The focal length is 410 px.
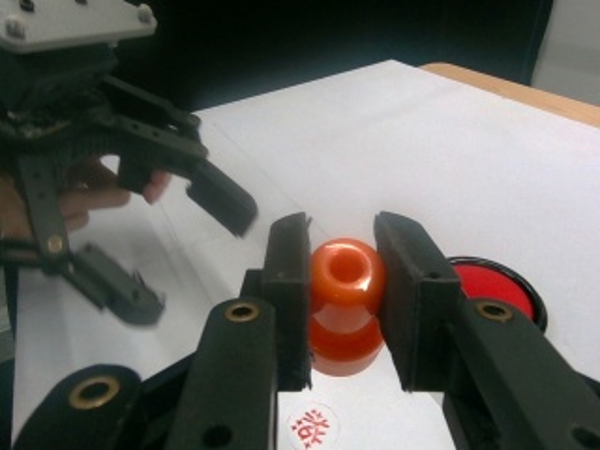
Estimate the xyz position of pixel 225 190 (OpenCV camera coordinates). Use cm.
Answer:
(-3.7, -1.7, 20.6)

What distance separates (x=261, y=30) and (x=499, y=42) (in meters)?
1.00

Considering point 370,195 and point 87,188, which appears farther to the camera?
point 370,195

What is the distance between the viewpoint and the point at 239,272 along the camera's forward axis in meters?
0.27

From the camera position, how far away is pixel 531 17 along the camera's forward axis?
1.32 m

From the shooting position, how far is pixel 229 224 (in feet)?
0.70

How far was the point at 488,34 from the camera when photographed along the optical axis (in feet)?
4.07

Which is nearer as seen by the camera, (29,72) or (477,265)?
(29,72)

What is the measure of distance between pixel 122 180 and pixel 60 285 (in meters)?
0.11

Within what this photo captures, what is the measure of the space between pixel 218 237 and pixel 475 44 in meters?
1.24

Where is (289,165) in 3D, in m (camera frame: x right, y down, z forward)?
(-0.009, -0.054, 0.373)

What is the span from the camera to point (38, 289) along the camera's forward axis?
0.888 feet

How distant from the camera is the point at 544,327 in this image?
19.7 centimetres

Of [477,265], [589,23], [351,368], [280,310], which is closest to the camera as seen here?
[280,310]

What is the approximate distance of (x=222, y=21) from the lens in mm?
600

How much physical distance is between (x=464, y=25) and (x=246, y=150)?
1.05m

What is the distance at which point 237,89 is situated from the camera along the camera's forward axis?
2.035ft

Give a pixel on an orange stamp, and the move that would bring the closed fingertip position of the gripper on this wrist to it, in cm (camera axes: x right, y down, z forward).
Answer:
(345, 300), offset (-0.1, 0.8, -2.4)
